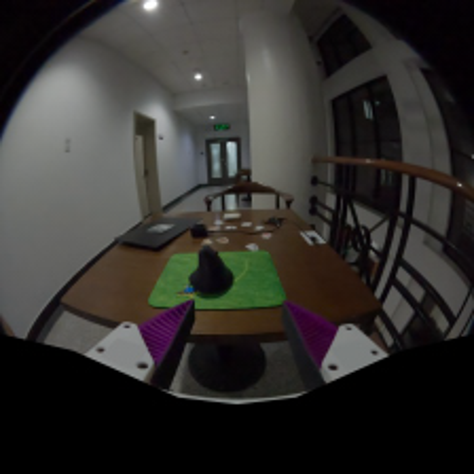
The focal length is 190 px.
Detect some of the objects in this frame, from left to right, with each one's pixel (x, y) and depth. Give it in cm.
- black laptop: [161, 231], 62.1 cm
- small black box: [197, 229], 58.5 cm
- black cone-shaped object: [212, 276], 33.3 cm
- wooden chair: [244, 187], 146.7 cm
- green mat: [257, 282], 36.5 cm

